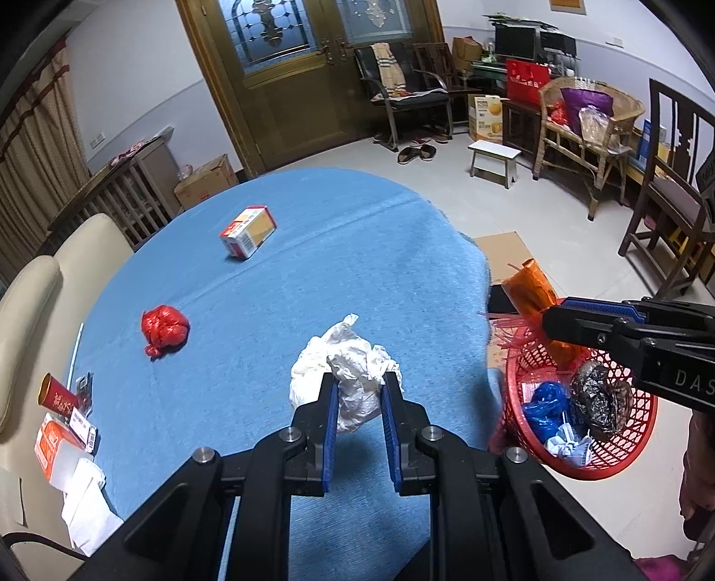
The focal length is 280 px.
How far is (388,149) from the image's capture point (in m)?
2.193

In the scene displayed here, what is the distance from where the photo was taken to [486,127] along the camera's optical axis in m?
1.881

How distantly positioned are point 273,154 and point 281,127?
27.3 cm

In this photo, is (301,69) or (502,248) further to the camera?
(301,69)

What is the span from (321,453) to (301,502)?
6.81 inches

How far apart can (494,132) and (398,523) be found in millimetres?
2550

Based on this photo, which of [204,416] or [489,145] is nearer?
[204,416]

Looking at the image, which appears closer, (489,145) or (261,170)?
(489,145)

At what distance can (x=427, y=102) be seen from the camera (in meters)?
1.784

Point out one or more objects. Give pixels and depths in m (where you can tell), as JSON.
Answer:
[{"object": "blue table", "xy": [311, 279], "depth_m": 0.358}, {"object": "small orange-white carton", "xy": [247, 231], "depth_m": 0.412}, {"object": "red plastic ball", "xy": [165, 328], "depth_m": 0.313}, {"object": "stool", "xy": [494, 149], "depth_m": 1.417}, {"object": "can", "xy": [59, 398]}, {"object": "crumpled white paper ball", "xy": [345, 384], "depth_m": 0.128}]

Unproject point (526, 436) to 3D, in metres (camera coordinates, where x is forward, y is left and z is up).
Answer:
(0.214, -0.169, -0.142)

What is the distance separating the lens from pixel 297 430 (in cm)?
7.7

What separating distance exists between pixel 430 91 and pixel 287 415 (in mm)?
2367

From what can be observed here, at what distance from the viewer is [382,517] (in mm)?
163

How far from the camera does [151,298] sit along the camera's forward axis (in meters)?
0.434

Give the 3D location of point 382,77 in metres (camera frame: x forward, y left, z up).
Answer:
(1.945, -0.220, 1.885)

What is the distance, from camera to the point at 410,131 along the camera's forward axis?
2387 millimetres

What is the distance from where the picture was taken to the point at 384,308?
30.1 cm
